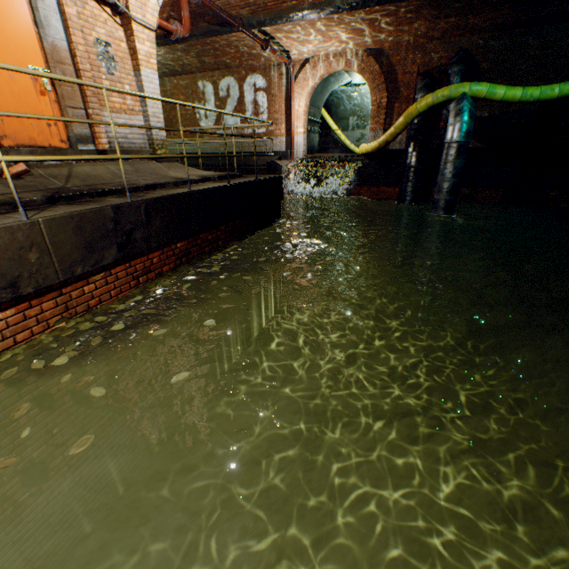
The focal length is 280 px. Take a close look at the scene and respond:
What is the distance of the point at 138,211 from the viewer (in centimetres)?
392

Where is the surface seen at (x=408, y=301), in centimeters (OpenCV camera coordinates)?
(505, 71, 1159)

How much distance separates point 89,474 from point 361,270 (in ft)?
38.2

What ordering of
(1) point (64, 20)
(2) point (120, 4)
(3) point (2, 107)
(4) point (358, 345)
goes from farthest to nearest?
(4) point (358, 345), (2) point (120, 4), (1) point (64, 20), (3) point (2, 107)

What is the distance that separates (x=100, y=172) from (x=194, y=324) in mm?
3265

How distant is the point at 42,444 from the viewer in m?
3.26

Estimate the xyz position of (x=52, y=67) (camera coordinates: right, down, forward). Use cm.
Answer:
(-375, -352, 460)

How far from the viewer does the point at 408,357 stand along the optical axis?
9023mm

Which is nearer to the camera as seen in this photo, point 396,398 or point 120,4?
point 120,4

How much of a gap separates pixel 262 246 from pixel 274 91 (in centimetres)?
1028

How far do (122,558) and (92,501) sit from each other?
908mm

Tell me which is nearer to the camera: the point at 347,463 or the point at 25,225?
the point at 25,225

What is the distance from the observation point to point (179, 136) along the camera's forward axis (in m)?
16.7

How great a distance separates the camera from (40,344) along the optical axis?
116 inches

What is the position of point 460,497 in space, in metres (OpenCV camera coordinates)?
(3.32, 4.01, 5.36)

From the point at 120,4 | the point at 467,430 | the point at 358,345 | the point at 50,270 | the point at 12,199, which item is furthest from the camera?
the point at 358,345

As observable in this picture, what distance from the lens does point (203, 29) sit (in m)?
9.43

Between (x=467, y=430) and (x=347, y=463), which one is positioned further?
(x=467, y=430)

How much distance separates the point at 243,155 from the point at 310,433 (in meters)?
6.34

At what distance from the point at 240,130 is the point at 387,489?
16192 millimetres

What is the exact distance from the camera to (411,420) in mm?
6719

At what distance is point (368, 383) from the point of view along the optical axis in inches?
314

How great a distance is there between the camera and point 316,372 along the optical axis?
26.3ft
